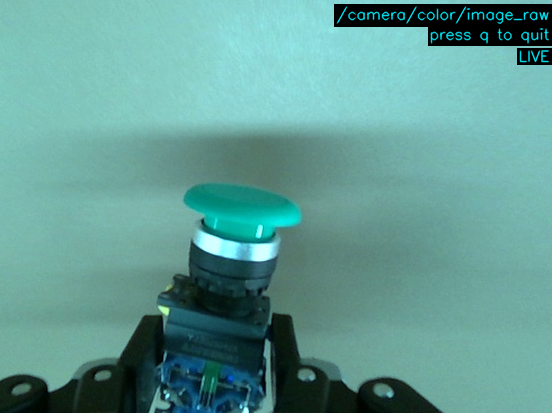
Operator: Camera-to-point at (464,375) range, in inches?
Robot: 9.8in
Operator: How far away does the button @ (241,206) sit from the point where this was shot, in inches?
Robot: 5.6in
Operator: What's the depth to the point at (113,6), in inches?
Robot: 8.2in
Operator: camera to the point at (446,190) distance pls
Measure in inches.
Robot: 8.9in
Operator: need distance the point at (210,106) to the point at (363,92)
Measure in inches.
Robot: 3.0in
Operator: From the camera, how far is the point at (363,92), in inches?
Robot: 8.5in
